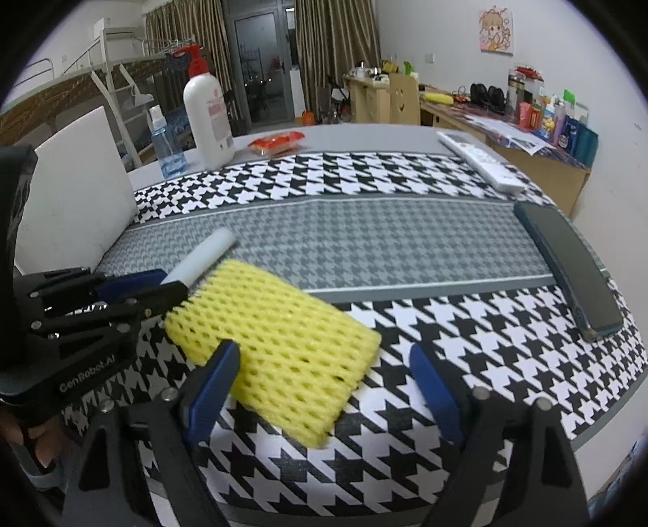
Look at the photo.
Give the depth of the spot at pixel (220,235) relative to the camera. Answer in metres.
It's about 0.176 metres away.
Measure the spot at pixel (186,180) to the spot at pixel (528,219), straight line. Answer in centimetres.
That's roughly 41.3 centimetres.
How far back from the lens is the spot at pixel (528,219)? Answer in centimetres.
It's about 16.9 centimetres away.
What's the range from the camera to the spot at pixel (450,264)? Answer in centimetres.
The depth is 15.5 centimetres.
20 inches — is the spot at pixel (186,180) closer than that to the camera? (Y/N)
Y
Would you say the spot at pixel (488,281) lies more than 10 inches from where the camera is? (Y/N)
N
